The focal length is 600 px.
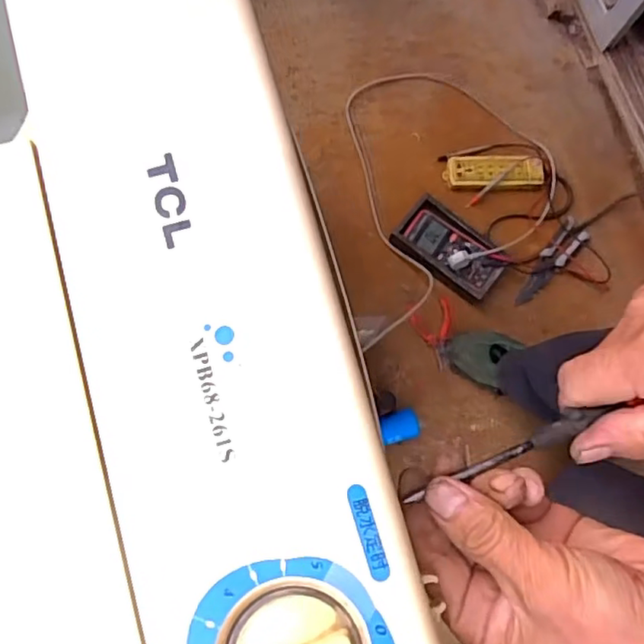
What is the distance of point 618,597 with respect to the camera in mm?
232

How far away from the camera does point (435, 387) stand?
3.777ft

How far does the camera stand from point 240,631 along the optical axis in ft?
0.721

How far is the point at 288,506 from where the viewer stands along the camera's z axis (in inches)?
8.72

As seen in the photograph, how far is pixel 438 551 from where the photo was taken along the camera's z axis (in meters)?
0.280

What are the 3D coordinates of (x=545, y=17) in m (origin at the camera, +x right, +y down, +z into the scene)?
(0.574, -0.783, 1.534)

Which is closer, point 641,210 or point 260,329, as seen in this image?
point 260,329

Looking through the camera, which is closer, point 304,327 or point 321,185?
point 304,327

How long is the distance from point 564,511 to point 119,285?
23.6 centimetres

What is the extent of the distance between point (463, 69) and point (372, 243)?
520 millimetres

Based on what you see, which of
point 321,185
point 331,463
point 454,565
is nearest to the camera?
point 331,463

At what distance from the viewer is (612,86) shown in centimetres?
148.3

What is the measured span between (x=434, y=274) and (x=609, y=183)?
501 mm

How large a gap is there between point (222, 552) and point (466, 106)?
1334 mm

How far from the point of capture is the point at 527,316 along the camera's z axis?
3.917ft

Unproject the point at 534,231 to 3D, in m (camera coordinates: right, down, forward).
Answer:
(0.439, -0.186, 1.232)

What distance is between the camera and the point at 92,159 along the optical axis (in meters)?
0.244

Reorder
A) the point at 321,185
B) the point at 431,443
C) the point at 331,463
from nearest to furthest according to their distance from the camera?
the point at 331,463
the point at 431,443
the point at 321,185

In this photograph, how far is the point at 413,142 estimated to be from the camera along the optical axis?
4.302ft

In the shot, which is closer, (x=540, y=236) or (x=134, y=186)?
(x=134, y=186)

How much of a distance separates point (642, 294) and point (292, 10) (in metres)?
1.380

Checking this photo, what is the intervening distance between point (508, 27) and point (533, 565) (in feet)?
5.024

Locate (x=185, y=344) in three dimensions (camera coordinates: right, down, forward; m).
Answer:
(-0.052, 0.009, 0.230)
